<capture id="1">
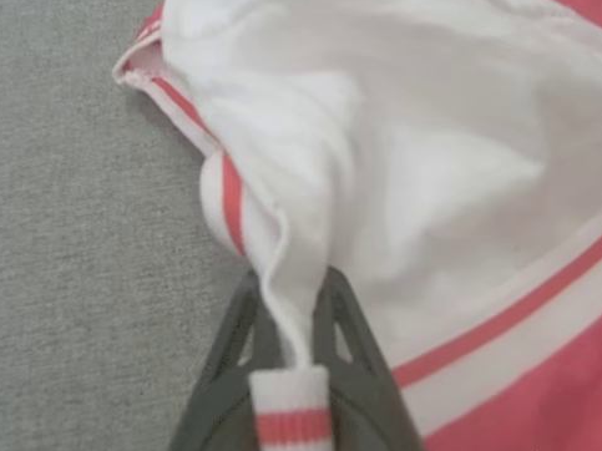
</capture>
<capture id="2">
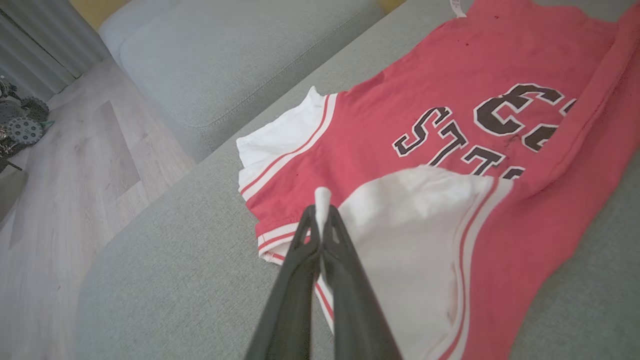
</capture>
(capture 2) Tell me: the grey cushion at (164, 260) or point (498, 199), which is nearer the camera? Point (498, 199).
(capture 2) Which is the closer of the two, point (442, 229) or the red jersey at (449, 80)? Point (442, 229).
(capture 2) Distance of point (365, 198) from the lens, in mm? Roughly 132 mm.
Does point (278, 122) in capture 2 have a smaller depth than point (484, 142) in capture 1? No.
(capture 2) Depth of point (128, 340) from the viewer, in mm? Roughly 226 mm.
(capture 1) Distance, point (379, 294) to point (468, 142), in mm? Roughly 39 mm.
